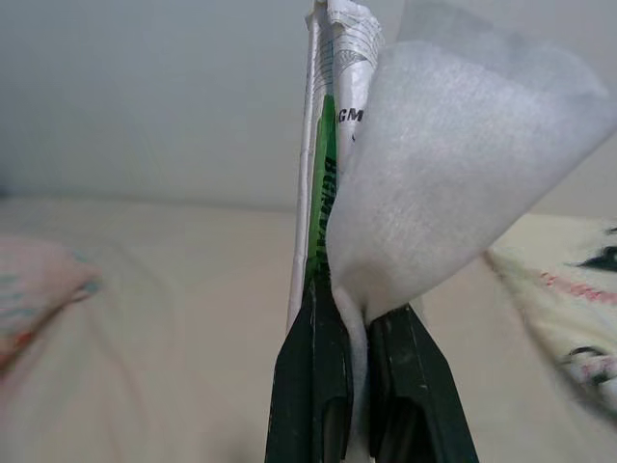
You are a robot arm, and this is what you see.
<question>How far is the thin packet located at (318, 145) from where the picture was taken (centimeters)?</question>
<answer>Roughly 11.2 cm from the viewpoint.</answer>
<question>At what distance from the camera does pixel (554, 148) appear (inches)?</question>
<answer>Roughly 2.4 in from the viewpoint.</answer>
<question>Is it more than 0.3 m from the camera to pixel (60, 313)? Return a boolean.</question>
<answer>true</answer>
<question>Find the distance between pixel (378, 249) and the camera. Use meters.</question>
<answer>Looks like 0.067 m.</answer>
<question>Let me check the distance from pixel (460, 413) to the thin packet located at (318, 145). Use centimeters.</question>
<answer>Somewhere around 7.5 cm.</answer>
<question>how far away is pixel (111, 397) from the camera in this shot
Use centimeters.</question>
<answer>Somewhere near 52.2 cm.</answer>
